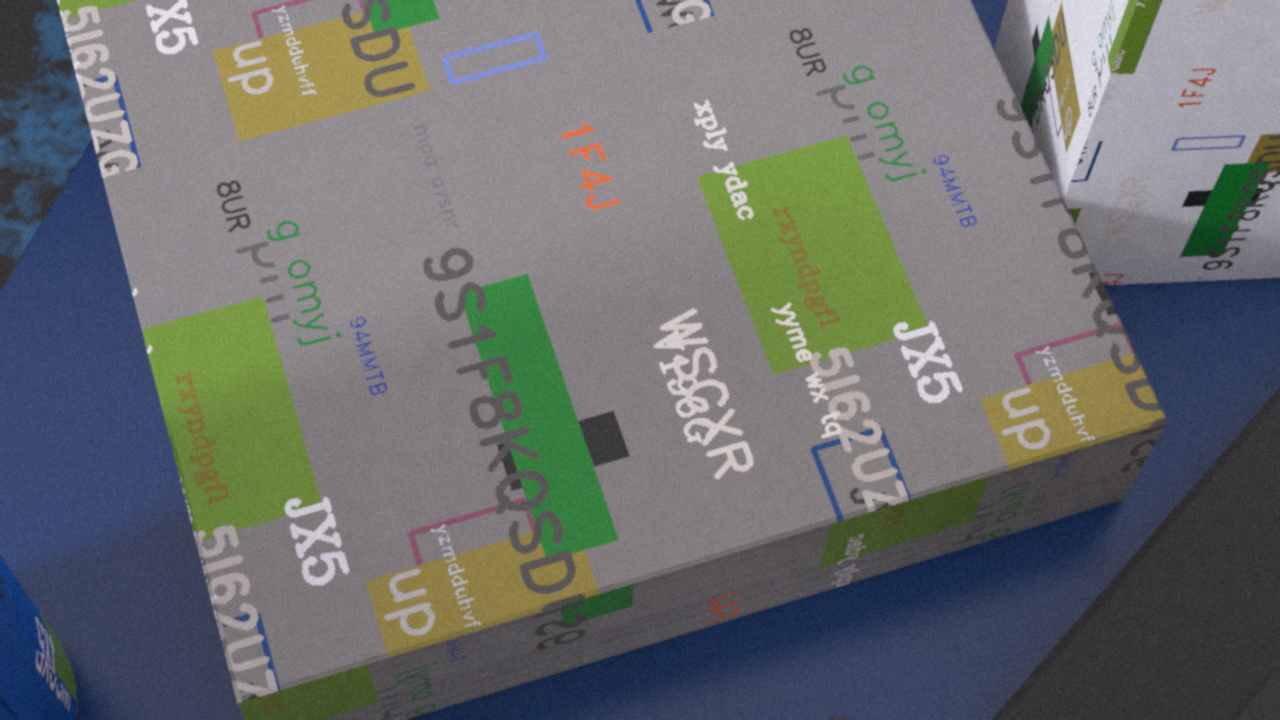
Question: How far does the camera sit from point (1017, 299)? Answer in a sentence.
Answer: Point (1017, 299) sits about 45.1 cm away.

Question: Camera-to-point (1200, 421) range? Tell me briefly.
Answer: Roughly 48.6 cm from the viewpoint.

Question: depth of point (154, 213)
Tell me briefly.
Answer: Close to 45.7 cm.

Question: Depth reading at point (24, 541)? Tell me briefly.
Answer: Approximately 47.0 cm.

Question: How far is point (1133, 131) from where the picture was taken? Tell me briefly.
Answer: Estimated at 44.0 cm.

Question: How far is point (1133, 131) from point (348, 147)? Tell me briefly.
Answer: Around 16.0 cm.

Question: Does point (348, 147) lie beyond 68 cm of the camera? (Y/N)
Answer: N

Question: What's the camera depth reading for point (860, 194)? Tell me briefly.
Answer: 46.1 cm or so.

